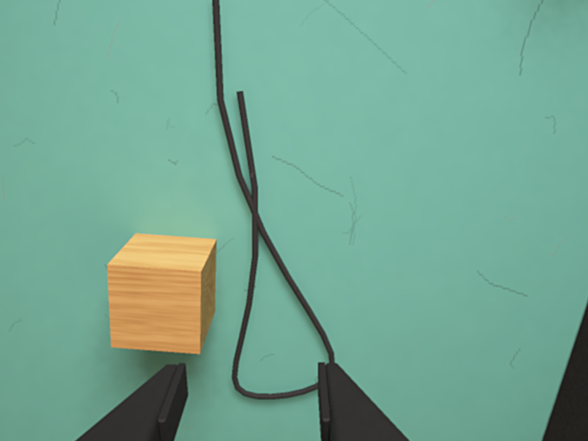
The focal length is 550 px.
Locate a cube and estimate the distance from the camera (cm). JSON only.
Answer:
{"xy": [162, 293], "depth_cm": 22.8}

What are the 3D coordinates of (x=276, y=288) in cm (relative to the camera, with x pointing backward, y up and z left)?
(-26.9, -3.3, 0.9)

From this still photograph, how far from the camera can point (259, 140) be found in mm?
246

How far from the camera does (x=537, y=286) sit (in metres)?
0.264

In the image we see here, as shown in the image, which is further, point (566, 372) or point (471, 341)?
point (566, 372)

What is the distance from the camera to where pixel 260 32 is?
0.762 ft

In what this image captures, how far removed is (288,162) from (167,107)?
0.059 meters

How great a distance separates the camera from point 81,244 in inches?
10.42

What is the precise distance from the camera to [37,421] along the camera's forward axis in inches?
11.73

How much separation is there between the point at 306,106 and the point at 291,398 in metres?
0.151

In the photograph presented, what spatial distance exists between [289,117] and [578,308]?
16.7 cm

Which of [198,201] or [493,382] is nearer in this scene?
[198,201]

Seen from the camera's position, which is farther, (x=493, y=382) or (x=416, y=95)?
(x=493, y=382)

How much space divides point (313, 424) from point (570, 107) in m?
0.200

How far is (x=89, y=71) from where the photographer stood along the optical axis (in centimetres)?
23.9

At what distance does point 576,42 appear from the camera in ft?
0.754

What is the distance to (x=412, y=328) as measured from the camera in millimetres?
273

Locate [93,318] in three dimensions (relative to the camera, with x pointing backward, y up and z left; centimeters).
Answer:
(-27.7, -5.0, 10.2)
